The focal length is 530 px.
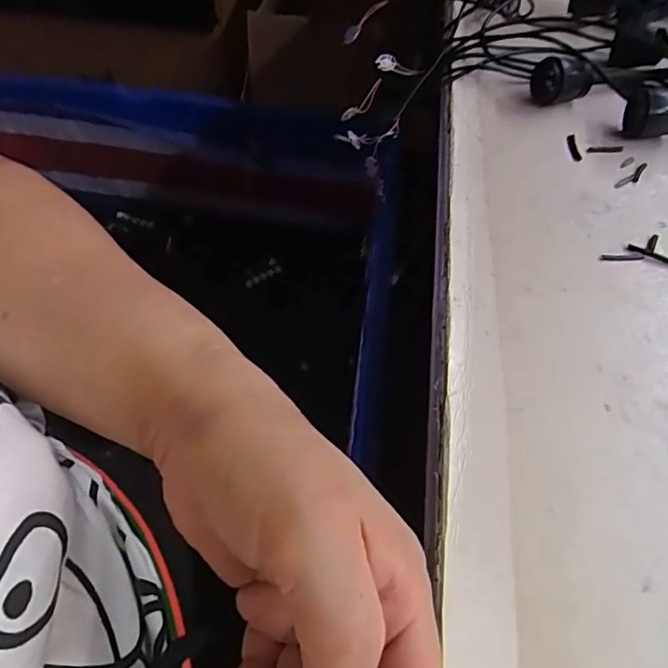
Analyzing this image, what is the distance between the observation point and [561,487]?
208mm

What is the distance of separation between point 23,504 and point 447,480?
0.148 metres

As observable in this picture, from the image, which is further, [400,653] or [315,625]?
[400,653]

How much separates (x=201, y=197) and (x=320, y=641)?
96.3cm

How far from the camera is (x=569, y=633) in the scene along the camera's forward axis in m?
0.181

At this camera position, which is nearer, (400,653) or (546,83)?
(400,653)

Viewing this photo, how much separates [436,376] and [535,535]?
0.075 m

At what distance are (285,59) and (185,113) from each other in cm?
21.8

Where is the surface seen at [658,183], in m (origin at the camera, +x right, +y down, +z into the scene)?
(0.194, -0.090, 0.315)

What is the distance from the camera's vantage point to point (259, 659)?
0.566ft

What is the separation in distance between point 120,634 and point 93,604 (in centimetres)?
1.8

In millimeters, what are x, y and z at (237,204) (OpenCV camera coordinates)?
(-180, -242, 988)

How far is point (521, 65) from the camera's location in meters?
0.370

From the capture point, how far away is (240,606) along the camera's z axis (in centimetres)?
17.8

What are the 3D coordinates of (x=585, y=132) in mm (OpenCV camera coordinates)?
(159, -127, 333)

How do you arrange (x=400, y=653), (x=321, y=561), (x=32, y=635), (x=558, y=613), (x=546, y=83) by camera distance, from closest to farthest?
(x=321, y=561) → (x=400, y=653) → (x=32, y=635) → (x=558, y=613) → (x=546, y=83)

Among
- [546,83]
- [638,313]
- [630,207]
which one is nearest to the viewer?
[638,313]

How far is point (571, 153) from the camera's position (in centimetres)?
32.7

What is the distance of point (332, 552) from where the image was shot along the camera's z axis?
120mm

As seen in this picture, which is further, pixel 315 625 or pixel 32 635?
pixel 32 635

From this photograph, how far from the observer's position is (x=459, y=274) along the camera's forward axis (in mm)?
267

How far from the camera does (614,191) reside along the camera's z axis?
307 millimetres

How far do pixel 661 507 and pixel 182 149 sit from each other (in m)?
0.911
